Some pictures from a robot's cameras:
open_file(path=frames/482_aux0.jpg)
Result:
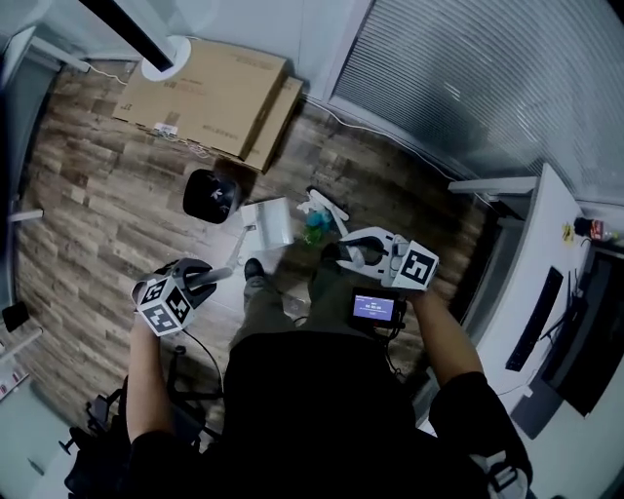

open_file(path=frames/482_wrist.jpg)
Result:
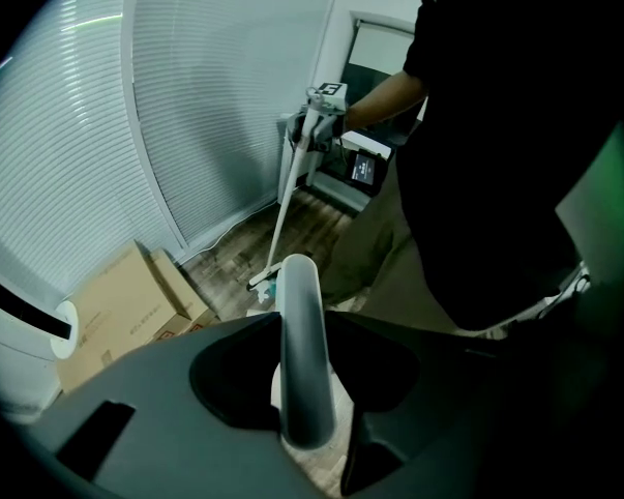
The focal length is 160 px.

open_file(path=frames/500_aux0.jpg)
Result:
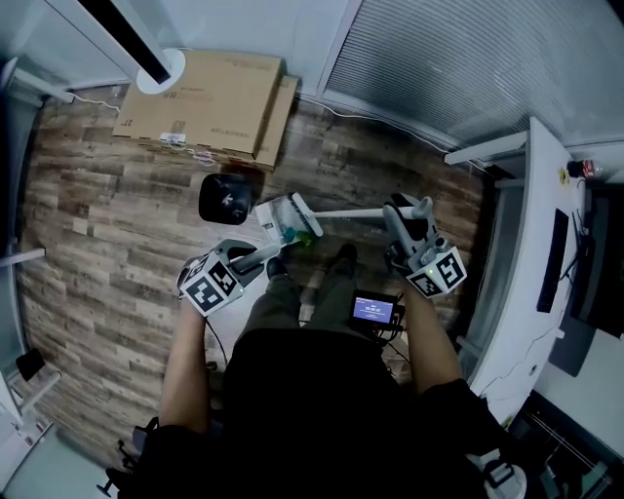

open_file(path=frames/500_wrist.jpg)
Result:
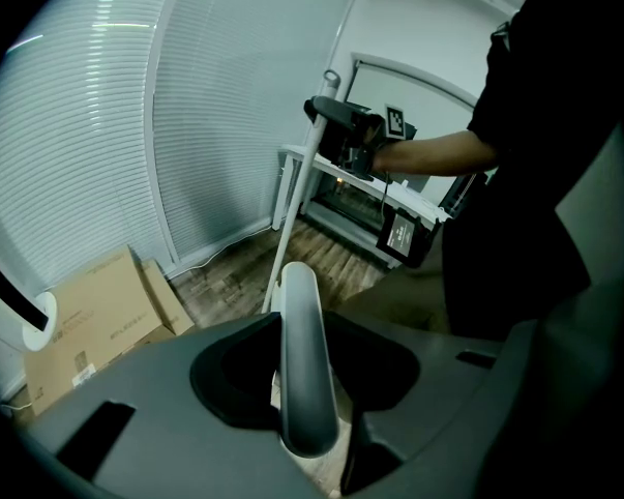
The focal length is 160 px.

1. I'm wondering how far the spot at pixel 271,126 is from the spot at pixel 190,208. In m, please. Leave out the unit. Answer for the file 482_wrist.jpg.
0.710
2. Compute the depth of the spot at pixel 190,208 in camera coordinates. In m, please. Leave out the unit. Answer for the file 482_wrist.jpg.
0.674
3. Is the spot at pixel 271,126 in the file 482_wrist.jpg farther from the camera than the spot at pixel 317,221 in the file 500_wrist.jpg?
No.
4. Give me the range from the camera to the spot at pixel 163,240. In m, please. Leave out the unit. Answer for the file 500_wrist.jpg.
0.600
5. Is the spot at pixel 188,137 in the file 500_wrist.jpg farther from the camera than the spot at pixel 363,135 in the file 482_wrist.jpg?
No.
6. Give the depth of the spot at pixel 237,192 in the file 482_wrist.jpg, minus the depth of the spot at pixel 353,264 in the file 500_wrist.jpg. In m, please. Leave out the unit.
-0.438
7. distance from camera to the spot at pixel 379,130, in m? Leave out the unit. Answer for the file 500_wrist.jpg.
0.219
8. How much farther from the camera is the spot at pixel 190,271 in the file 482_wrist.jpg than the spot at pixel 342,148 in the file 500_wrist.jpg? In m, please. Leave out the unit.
0.522
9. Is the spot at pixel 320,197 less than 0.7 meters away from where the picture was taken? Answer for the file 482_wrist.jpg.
No.
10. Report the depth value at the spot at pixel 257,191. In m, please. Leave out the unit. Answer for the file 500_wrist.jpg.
1.031
